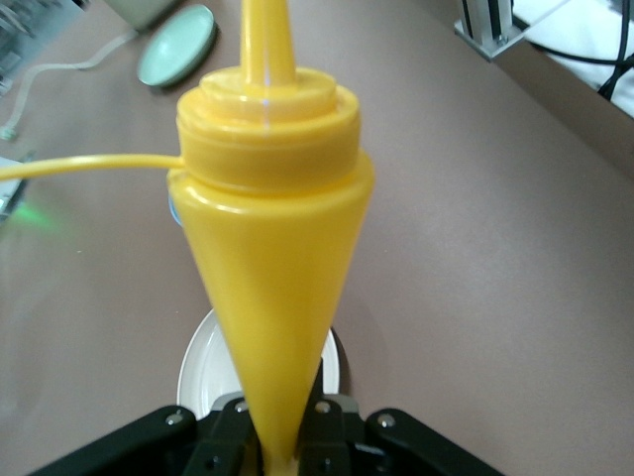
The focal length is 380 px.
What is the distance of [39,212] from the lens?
834mm

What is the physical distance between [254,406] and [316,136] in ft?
0.23

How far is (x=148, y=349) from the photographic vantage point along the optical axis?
1.670 ft

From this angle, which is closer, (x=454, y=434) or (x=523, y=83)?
(x=454, y=434)

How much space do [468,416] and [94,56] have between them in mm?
1231

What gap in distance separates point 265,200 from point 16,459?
712 millimetres

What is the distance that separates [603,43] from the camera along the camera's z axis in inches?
14.78

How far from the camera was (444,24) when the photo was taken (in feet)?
1.58

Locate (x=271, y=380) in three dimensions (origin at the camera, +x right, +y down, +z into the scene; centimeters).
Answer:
(-1.1, 3.2, 8.8)

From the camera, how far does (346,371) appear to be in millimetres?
367

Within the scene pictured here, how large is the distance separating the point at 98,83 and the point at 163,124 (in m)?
0.40

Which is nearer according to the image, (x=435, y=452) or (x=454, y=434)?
(x=435, y=452)

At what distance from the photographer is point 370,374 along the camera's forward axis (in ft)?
1.17

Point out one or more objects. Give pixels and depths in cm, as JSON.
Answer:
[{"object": "bottle", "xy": [272, 258], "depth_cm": 7.5}]

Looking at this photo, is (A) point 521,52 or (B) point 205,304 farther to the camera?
(B) point 205,304

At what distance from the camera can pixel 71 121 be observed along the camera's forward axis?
3.102 ft

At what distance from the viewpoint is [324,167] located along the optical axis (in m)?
0.07

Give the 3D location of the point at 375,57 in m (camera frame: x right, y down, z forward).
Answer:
(0.076, -0.248, 0.519)
